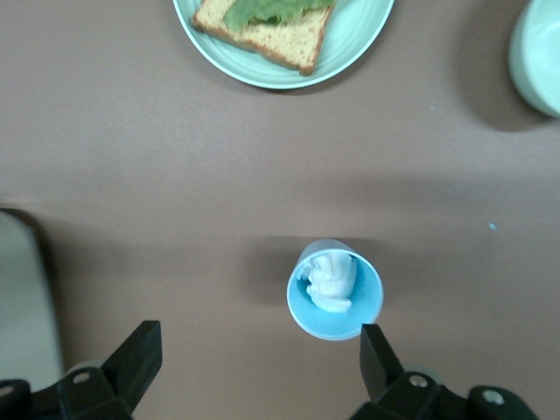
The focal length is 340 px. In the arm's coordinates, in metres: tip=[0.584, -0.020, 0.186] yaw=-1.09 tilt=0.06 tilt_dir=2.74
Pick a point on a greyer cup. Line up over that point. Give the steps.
Greyer cup: pixel (336, 290)
Spot straight below the gripper: (281, 250)
Error right in the image ≈ 0.052 m
Error up in the image ≈ -0.030 m
Image right, in the arm's axes = (cos(yaw), sin(yaw)) = (cos(-1.09), sin(-1.09)) = (0.462, -0.887)
Image up, in the arm's axes = (-sin(yaw), cos(yaw)) = (0.887, 0.462)
Move = error right × image right + error up × image up = 0.052 × (0.462, -0.887) + (-0.030) × (0.887, 0.462) = (-0.003, -0.060) m
Target = tip + move = (0.584, -0.020) + (-0.003, -0.060) = (0.581, -0.080) m
Length of the move = √((-0.003)² + (-0.060)²) = 0.060 m
Lined up to begin with (within 0.02 m)? 0.060 ≥ 0.02, so no
